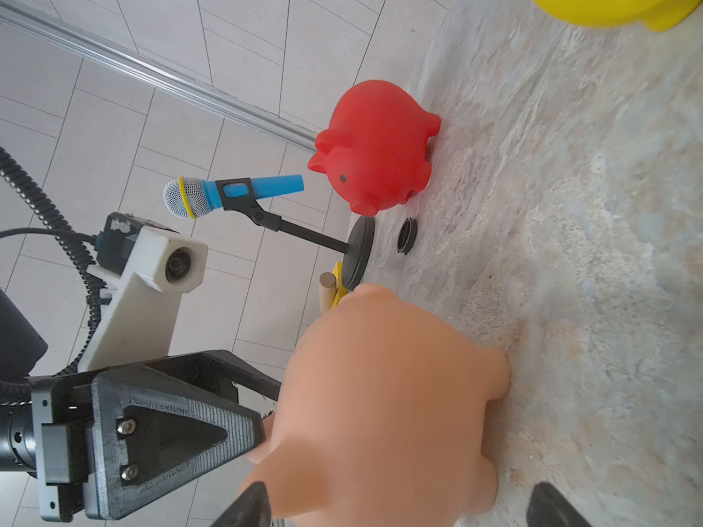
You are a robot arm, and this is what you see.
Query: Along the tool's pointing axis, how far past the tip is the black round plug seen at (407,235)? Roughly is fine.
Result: 29 centimeters
